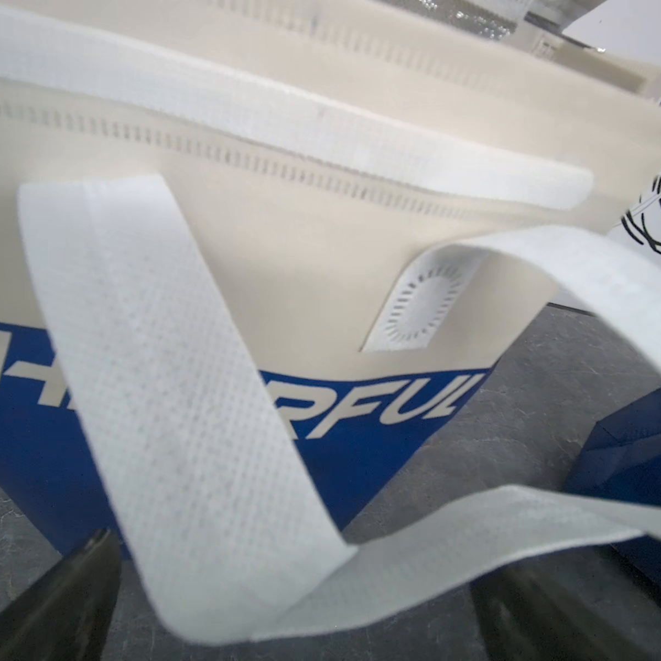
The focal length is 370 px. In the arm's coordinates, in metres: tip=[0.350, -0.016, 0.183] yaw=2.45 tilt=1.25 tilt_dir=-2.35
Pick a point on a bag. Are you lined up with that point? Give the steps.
Bag: at (336, 173)
Going straight down, the gripper lands at: (217, 640)
Offset right in the image ≈ -0.007 m (measured in the arm's xy plane; from this camera angle, the point appears right of the landing spot)
Offset up in the image ≈ 0.046 m
Image right, in the arm's axes = (cos(yaw), sin(yaw)) = (cos(2.45), sin(2.45)) = (-0.770, 0.638)
Image up, in the arm's axes = (-sin(yaw), cos(yaw)) = (-0.638, -0.770)
Move = offset right × image right + offset up × image up = -0.007 × (-0.770, 0.638) + 0.046 × (-0.638, -0.770) = (-0.024, -0.040) m
Goal = tip + move = (0.350, -0.016) + (-0.024, -0.040) = (0.326, -0.056) m
Distance to move = √((-0.024)² + (-0.040)²) = 0.047 m
Lined up (within 0.02 m)? 0.047 ≥ 0.02, so no
